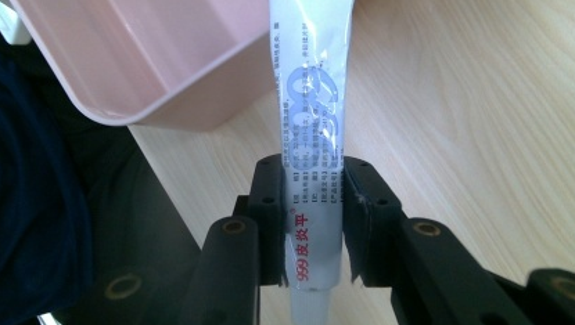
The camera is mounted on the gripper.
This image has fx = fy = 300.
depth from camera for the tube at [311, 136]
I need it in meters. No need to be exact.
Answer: 0.09 m.
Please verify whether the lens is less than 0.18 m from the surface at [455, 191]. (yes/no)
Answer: No.
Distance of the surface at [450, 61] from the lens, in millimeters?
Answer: 253 mm.
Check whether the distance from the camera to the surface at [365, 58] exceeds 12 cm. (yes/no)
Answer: Yes.
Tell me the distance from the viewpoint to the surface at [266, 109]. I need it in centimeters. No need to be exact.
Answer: 26 cm.
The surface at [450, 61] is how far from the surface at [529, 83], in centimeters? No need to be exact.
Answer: 7 cm.
